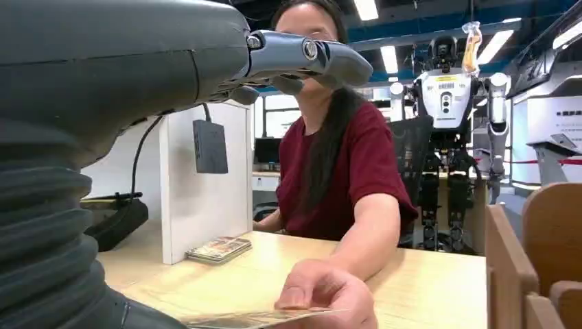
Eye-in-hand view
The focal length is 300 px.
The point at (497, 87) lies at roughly 1.693 m from the camera.
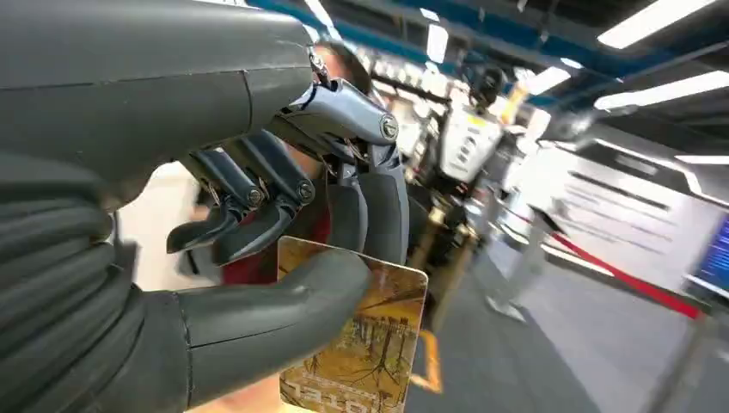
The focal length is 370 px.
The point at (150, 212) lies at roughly 0.455 m from the camera.
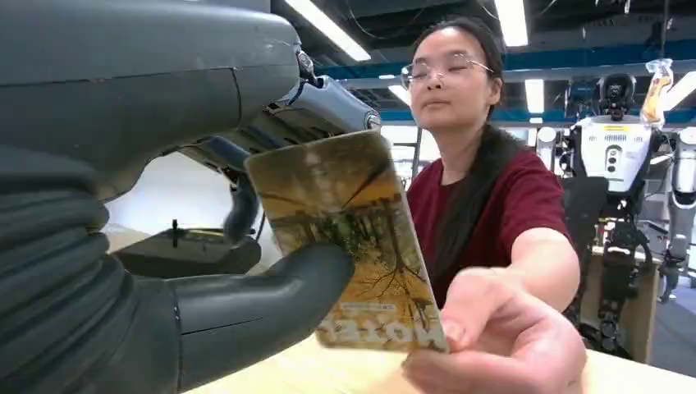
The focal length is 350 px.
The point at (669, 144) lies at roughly 1.621 m from the camera.
